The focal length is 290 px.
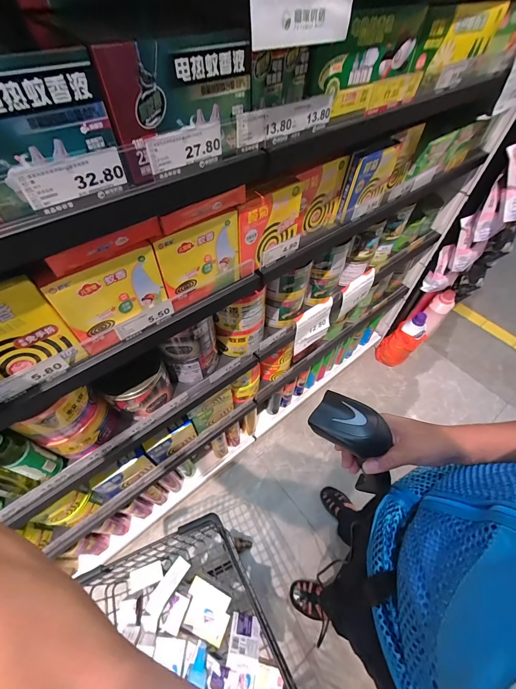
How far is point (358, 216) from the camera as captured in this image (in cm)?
63.6

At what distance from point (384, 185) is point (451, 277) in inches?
28.84

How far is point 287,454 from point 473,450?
3.327ft

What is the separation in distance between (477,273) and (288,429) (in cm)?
118.8

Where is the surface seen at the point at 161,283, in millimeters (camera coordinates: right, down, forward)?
(-140, -88, 419)

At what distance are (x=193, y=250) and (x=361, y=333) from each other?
107.7 centimetres

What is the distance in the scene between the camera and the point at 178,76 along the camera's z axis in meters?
0.279

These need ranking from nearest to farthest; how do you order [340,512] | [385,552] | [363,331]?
1. [385,552]
2. [340,512]
3. [363,331]

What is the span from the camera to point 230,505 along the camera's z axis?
3.876 ft

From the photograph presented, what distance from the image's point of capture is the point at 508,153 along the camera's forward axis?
840 mm

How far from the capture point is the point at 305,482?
1.233m

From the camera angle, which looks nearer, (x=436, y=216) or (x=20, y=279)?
(x=20, y=279)

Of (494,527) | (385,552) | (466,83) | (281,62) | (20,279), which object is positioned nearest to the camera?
(494,527)

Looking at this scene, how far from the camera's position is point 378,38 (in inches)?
16.30

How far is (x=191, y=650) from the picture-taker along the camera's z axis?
63.2 cm

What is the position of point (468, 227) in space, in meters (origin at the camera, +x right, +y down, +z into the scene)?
(0.713, -0.398, 0.985)

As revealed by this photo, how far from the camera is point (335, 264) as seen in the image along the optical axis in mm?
747

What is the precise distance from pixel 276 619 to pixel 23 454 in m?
0.999

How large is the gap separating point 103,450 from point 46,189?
493 mm

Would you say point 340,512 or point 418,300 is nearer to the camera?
point 340,512

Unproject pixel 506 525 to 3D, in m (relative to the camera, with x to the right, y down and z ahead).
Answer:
(0.212, 0.154, 0.247)

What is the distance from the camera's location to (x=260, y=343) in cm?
74.4

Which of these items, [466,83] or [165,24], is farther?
[466,83]
